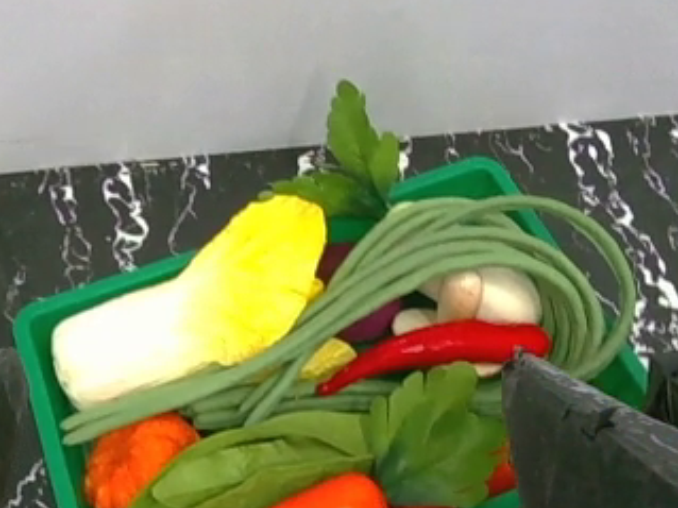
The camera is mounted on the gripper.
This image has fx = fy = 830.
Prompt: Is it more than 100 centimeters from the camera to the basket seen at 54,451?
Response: nope

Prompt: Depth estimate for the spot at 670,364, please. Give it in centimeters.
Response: 30.9 centimeters

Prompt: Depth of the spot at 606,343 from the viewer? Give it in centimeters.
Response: 54.4 centimeters

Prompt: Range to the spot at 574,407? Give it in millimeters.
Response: 118 millimeters

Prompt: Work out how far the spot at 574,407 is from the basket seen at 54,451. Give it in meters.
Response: 0.441 meters

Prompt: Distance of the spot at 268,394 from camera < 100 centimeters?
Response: yep

